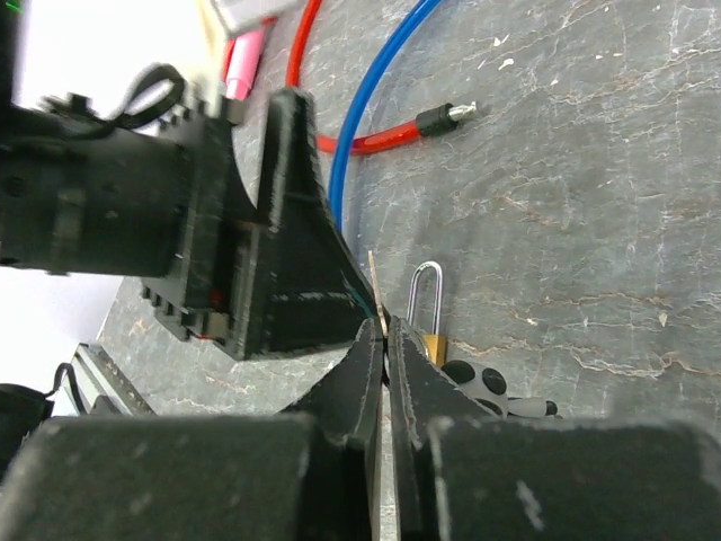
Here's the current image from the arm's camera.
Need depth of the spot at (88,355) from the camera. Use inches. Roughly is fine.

29 in

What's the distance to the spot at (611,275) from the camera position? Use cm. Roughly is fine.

21 cm

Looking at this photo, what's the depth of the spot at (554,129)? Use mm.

267 mm

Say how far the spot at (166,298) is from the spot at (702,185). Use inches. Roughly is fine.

9 in

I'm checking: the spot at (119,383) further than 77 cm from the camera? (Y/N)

N

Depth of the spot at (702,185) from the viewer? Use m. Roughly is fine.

0.20 m

